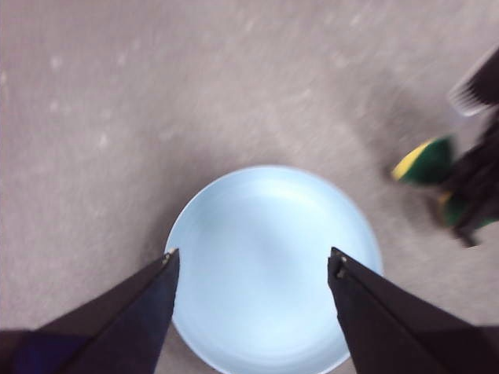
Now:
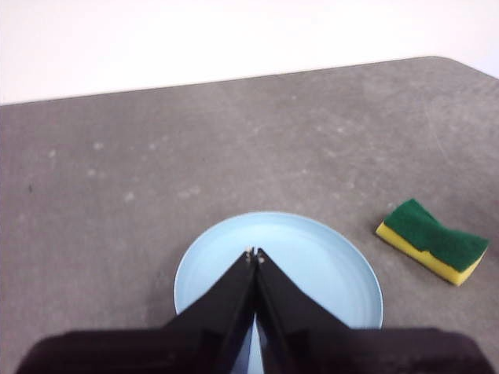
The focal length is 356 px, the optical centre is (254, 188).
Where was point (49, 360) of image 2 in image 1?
on the gripper
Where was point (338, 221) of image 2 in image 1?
[342, 166]
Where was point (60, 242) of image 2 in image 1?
[34, 208]
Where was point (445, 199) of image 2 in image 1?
[467, 127]
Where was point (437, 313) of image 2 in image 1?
[434, 278]
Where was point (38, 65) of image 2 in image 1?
out of view
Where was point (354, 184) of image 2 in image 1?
[365, 109]
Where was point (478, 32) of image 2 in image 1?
out of view
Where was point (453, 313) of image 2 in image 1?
[451, 278]
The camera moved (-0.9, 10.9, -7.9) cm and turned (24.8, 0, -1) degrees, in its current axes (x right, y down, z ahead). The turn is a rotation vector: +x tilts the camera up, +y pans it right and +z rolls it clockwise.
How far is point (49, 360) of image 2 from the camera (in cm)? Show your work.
Match in image 1: it moves with the camera, so can't triangulate
Estimated depth ~ 5.2 cm
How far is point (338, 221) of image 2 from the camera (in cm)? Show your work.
Match in image 1: (342, 166)
Lens distortion: small
Without the rotation = (342, 166) rotated by (-24.8, 0, 1) degrees = (347, 328)
Disparity in y = 328 - 221 = 107 px
Pixels from centre = 328 - 188 = 140 px
Depth = (focal length * move down - pixels from centre * move ahead) / disparity = (356 * 10.9 - 140 * (-7.9)) / 107 = (3880.4 - (-1106)) / 107 = 4986.4 / 107 = 46.6 cm
